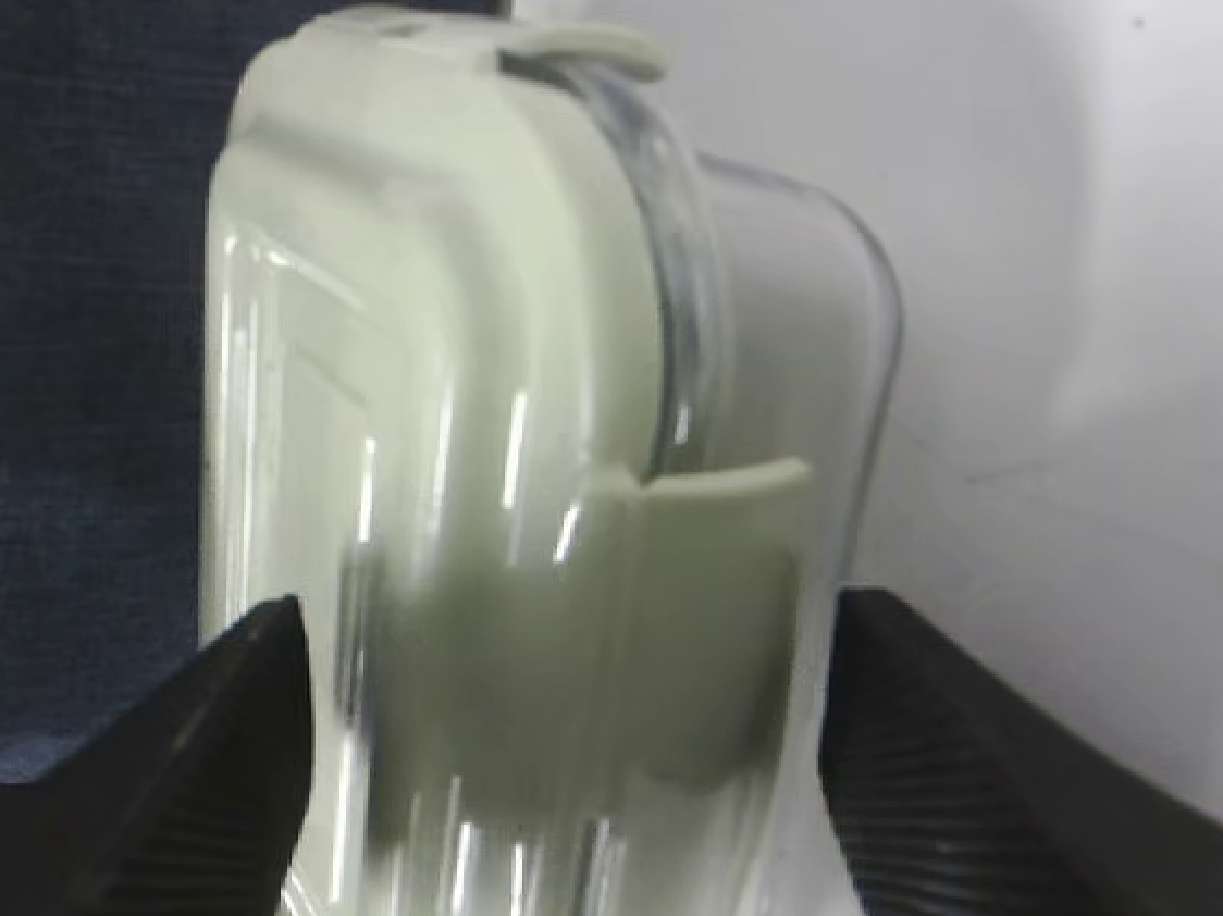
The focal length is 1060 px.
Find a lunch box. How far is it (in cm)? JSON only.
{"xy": [442, 390], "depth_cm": 10.1}
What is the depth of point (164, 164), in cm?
18.0
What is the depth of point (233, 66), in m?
0.179
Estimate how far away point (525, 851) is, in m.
0.107
